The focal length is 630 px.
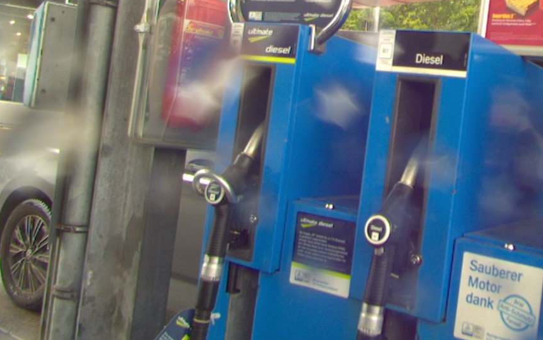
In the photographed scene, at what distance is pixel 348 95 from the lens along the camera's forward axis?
4.97ft

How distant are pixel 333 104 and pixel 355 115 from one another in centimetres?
6

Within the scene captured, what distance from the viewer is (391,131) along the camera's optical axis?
1.61 metres

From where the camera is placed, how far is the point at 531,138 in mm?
1397

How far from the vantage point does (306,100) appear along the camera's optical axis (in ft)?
4.69

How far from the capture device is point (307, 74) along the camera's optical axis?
1.32 m

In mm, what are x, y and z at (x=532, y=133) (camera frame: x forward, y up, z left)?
(1396, 81, -612)

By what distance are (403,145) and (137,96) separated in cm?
77

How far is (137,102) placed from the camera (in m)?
2.09

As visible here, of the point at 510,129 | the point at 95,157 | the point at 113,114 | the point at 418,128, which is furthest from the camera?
the point at 95,157

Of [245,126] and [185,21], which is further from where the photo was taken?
[245,126]

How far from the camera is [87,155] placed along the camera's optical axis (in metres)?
3.95

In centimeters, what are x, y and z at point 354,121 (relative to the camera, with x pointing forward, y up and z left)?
(149, 11, -20)

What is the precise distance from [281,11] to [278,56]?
0.53 feet

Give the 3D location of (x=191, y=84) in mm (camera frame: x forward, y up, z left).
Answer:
(1808, 233, 217)

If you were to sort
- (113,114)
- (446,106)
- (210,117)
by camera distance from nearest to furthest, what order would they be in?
(446,106) < (210,117) < (113,114)

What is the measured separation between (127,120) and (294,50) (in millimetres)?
874

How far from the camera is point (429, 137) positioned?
1.85m

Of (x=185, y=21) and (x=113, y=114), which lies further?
(x=113, y=114)

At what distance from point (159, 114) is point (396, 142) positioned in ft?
2.32

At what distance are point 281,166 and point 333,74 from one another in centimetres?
169

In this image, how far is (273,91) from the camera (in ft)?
4.51
